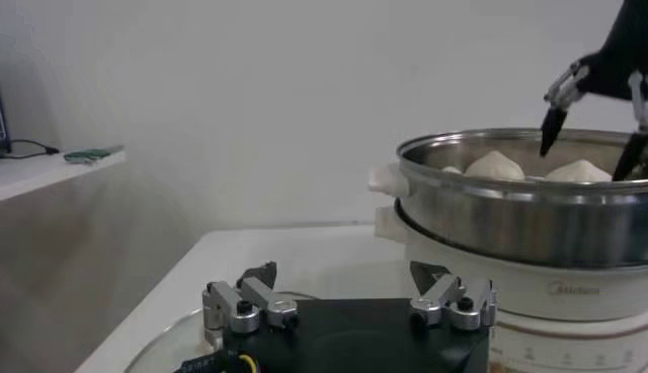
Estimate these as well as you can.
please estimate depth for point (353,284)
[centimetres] 53.3
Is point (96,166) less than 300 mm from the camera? No.
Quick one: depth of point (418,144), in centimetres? 46.1
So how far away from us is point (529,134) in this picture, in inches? 18.8
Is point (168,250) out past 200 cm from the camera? No.
